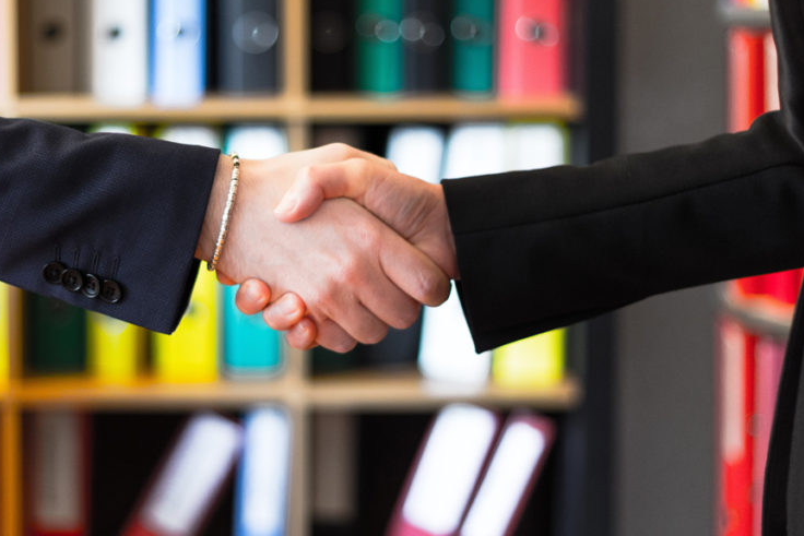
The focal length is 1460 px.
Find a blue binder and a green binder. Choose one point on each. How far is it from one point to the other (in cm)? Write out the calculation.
Blue binder: at (247, 342), depth: about 178.9 cm
Green binder: at (55, 337), depth: about 180.0 cm
Difference in the image plane: about 23.8 cm
Depth difference = 180.0 - 178.9 = 1.1 cm
Total distance = sqrt(difference in the image plane^2 + depth difference^2) = sqrt(23.8^2 + 1.1^2) = 23.8 cm
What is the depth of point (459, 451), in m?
1.781
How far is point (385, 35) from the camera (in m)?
1.765
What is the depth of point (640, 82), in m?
1.751
